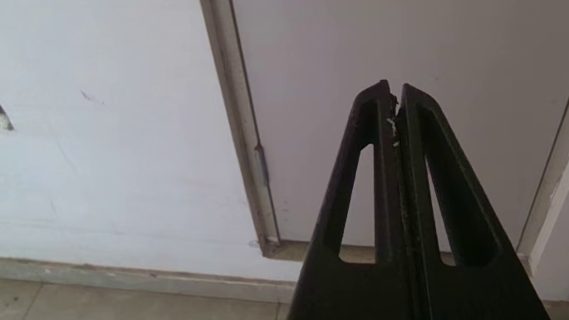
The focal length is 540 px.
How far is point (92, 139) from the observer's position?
3.254ft

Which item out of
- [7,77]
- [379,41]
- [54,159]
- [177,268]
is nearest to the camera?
[379,41]

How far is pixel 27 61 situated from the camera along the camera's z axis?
0.883m

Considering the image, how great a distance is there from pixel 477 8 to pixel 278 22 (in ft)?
0.914

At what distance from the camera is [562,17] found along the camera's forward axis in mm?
682

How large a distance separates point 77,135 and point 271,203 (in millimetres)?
373

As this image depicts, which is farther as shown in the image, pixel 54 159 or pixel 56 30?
pixel 54 159

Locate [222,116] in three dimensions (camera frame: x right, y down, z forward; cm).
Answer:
(-9.8, -7.2, 89.6)

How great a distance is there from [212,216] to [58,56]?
41.3 centimetres

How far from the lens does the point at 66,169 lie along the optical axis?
107.2cm

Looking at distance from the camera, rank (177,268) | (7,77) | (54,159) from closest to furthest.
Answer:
(7,77) < (54,159) < (177,268)

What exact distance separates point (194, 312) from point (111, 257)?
0.225 meters

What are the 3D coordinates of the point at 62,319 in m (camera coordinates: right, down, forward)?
(-0.500, 0.361, 1.328)

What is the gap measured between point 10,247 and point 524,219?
1.132 m

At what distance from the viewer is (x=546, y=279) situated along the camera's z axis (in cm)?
105.8

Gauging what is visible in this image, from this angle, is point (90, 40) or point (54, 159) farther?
point (54, 159)

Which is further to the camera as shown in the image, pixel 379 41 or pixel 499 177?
pixel 499 177

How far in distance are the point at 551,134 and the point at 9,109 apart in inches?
35.58

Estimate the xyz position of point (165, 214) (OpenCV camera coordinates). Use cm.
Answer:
(-23.2, 10.5, 112.3)

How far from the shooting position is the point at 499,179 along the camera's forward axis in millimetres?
928

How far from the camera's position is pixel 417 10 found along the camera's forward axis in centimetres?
71.7

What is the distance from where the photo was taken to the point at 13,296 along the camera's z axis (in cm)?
138.6

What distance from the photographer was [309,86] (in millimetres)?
853
